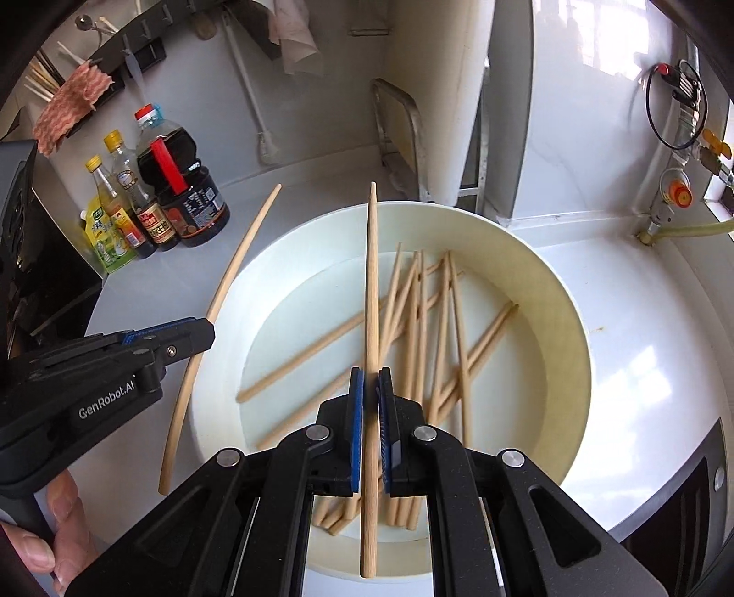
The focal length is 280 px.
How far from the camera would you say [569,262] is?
28.0 centimetres

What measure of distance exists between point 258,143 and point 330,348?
1.254 ft

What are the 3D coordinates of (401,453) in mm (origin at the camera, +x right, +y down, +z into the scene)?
(9, 40, 74)

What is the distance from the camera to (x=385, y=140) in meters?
0.411

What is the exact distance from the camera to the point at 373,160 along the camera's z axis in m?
0.445

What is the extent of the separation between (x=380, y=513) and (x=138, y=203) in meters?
0.555

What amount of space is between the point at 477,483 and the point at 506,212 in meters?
0.294

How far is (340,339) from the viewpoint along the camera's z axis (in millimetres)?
242

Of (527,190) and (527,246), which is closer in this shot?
(527,246)

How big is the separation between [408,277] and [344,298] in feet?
0.207

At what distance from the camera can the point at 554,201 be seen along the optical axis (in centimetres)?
25.6

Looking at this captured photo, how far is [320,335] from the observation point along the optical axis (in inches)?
9.75

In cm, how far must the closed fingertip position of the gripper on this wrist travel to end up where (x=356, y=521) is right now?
11.1

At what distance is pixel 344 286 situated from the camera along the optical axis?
0.899ft

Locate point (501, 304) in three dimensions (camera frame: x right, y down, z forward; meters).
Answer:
(0.120, -0.008, 0.236)

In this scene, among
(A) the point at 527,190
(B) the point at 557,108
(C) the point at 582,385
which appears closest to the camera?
(C) the point at 582,385

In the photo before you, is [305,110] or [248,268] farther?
[305,110]

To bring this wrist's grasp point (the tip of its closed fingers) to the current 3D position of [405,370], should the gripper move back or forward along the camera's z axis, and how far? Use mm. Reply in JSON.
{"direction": "forward", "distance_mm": 76}

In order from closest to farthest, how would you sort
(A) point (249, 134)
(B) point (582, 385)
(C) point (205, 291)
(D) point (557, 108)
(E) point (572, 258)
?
1. (B) point (582, 385)
2. (D) point (557, 108)
3. (E) point (572, 258)
4. (C) point (205, 291)
5. (A) point (249, 134)

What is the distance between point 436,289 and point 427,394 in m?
0.100

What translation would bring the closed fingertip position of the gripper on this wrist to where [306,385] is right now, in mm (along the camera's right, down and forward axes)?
(-52, 22, 93)

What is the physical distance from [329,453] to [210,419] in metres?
0.152

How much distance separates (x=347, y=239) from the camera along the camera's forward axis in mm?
273

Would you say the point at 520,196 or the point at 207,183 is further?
the point at 207,183

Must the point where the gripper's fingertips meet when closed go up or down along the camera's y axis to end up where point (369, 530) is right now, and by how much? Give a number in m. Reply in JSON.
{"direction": "down", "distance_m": 0.042}

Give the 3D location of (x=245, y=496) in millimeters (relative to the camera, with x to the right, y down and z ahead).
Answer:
(-34, 51, 61)

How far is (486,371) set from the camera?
0.674ft
